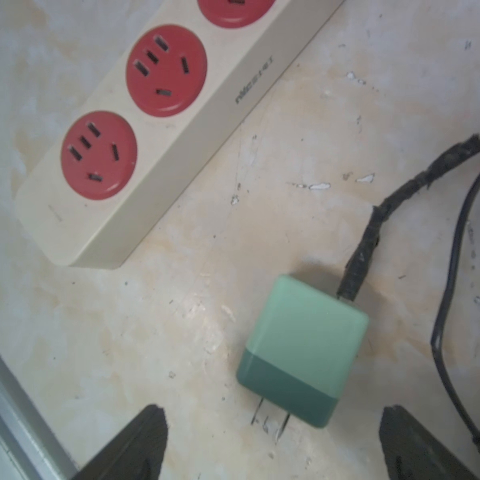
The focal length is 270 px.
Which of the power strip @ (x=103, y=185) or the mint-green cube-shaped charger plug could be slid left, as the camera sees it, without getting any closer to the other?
the power strip
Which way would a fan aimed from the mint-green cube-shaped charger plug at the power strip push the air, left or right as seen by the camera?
left
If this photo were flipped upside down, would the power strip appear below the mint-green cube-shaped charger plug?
yes
